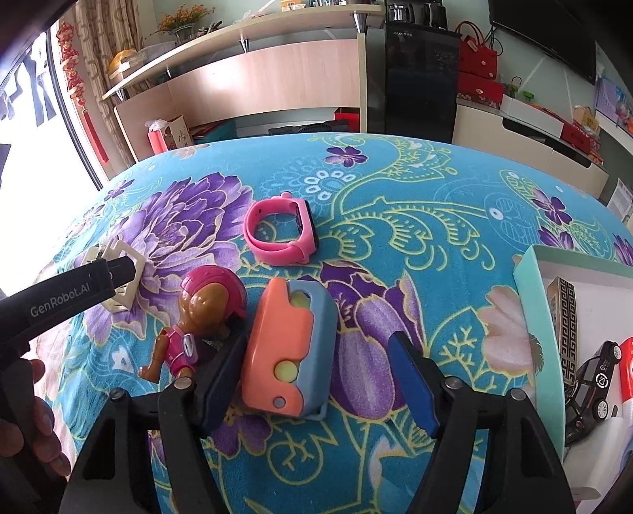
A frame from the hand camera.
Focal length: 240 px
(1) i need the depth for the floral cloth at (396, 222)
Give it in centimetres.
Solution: Roughly 16.9 centimetres from the viewpoint.
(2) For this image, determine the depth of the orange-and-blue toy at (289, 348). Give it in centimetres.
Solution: It's about 10.5 centimetres away.
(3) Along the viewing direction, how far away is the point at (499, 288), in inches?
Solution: The camera is 5.0 inches from the point at (499, 288).
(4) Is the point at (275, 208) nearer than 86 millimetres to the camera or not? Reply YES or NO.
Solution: NO
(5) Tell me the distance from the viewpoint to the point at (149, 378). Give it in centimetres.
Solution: About 9.1 centimetres from the camera.
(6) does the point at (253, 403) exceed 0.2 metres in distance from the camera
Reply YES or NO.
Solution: NO
